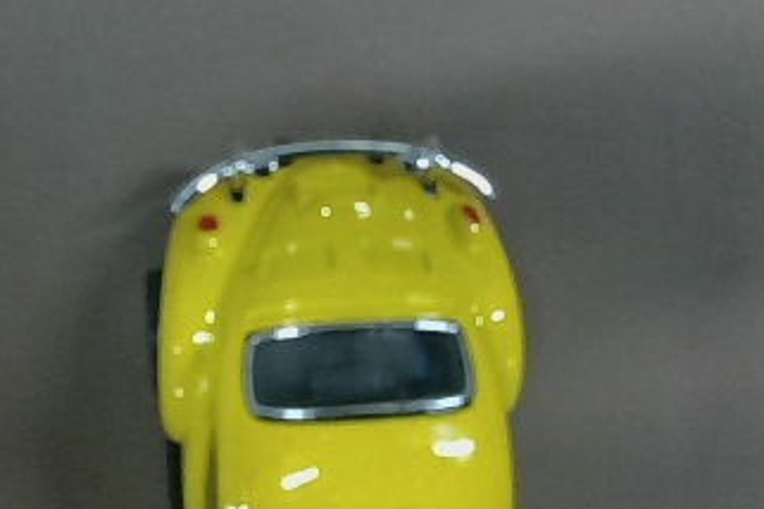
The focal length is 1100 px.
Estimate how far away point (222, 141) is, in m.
0.15
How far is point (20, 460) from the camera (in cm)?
15.9
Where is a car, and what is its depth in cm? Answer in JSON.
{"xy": [343, 343], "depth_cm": 13.0}
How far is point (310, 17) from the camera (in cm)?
14.9
